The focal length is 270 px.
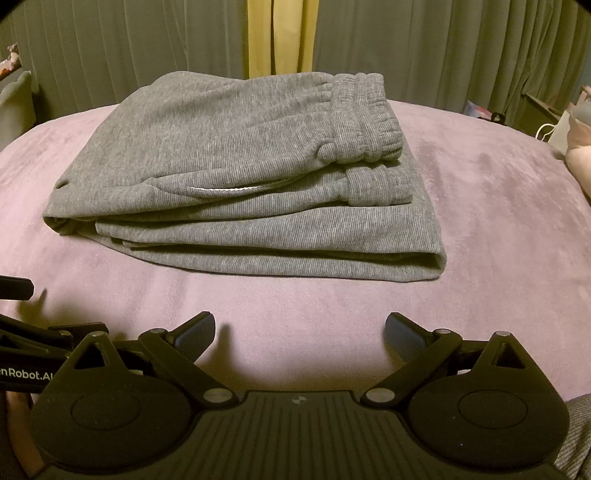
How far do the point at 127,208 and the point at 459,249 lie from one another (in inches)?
9.56

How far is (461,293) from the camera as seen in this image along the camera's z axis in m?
0.173

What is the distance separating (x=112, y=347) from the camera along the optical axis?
0.203 ft

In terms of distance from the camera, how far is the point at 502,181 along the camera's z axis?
25.9 centimetres

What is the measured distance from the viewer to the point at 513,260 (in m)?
0.190

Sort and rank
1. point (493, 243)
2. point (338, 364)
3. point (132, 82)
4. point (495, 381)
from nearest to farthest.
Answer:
point (495, 381) < point (338, 364) < point (493, 243) < point (132, 82)

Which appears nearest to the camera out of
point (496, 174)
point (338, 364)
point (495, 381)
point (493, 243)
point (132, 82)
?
point (495, 381)

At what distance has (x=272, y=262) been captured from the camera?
6.96 inches

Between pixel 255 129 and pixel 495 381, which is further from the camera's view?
pixel 255 129

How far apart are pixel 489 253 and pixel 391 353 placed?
13.0 cm

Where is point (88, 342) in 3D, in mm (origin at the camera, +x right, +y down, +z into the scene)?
(-64, 27, 61)

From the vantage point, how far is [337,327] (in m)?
0.161

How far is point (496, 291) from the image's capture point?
173 mm

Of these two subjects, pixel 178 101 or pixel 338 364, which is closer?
pixel 338 364

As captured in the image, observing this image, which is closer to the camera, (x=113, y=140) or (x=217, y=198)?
(x=217, y=198)

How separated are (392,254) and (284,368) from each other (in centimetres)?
9.9

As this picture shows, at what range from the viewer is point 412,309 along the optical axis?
0.547 ft

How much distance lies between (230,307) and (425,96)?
44.17 inches

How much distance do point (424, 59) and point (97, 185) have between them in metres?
1.115

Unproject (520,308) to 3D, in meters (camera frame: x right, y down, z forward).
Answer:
(0.174, 0.043, 0.164)

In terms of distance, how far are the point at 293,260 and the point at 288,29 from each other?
0.994 metres

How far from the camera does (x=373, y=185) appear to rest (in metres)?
0.170

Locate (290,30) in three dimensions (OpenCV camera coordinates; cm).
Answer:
(-3.9, -80.5, 74.7)
